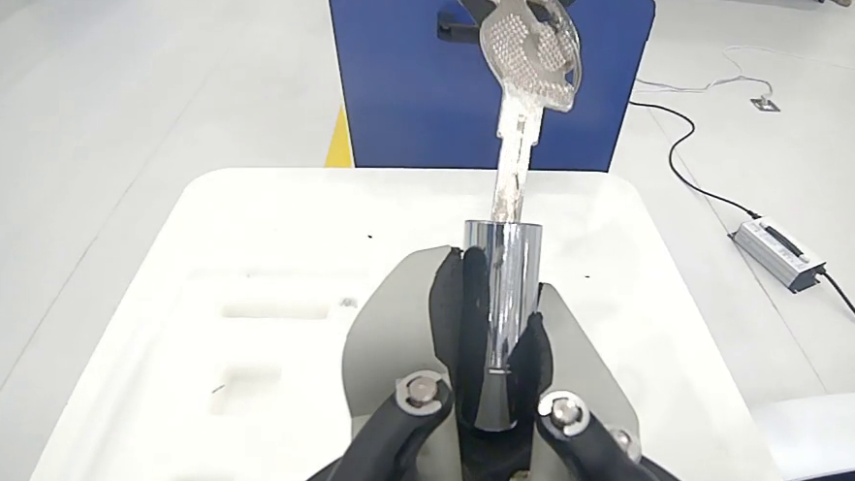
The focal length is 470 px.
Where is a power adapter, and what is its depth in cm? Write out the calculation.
Position in the image: (759, 238)
Edges: (743, 223), (815, 283)
Size in the image = √((815 - 743)² + (283 - 223)²) = 94 px
Real size ≈ 29.1 cm
Distance from the camera = focal length × real size / size in the image = 470 × 29.1 / 94 = 145.5 cm
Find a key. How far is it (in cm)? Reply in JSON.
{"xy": [530, 56], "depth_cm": 12.0}
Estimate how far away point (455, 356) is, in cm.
10.8
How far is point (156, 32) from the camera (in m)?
2.30
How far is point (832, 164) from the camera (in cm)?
202.1
